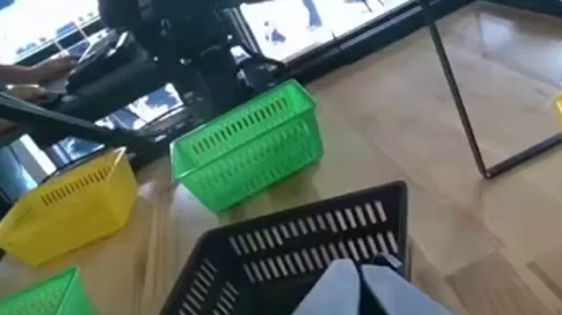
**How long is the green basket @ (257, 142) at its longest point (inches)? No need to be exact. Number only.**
6

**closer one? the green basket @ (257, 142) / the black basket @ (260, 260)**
black basket

